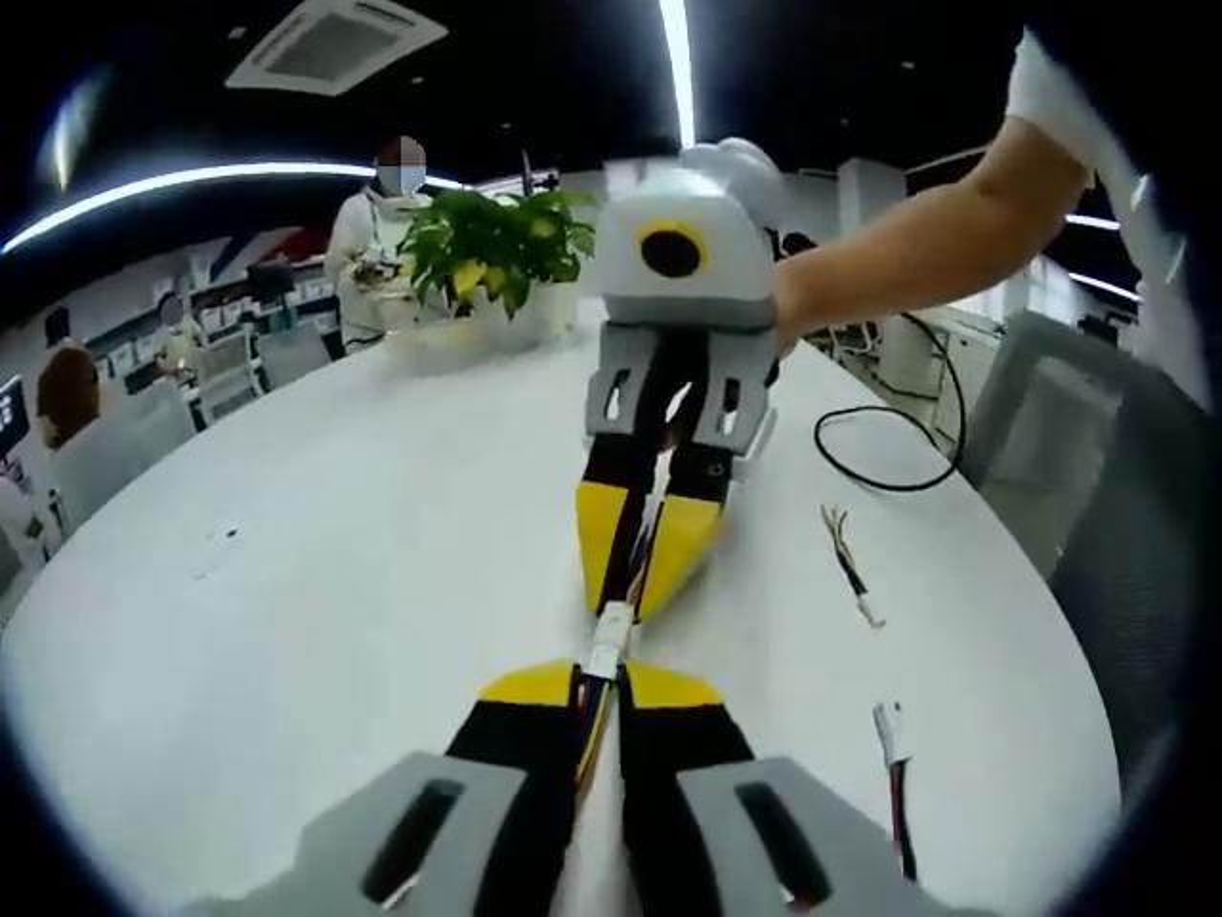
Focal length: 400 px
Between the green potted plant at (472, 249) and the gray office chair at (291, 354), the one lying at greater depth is the gray office chair.
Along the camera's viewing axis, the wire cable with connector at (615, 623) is 13 cm out.
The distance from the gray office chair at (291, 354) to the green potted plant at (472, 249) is 222 cm.
